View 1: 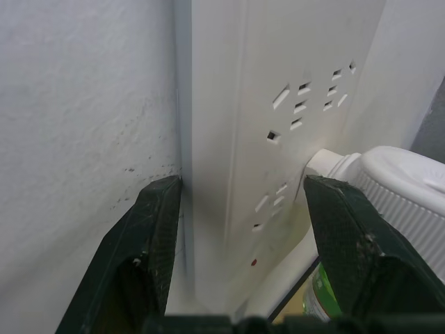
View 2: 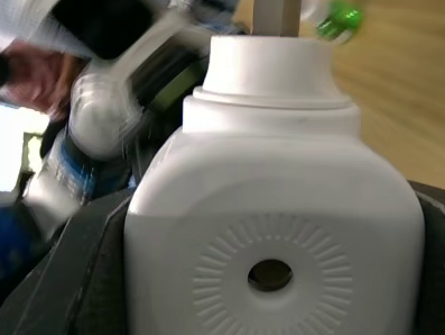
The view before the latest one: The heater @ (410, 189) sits 0.088 metres from the camera.
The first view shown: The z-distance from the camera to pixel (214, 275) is 0.121 metres.
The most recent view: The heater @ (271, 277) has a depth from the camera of 0.084 metres.
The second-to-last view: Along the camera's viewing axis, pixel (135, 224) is 0.070 metres out.
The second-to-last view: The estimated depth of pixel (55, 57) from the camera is 0.065 metres.
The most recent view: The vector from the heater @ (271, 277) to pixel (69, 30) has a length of 0.148 metres.
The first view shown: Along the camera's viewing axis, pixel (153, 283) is 0.065 metres out.
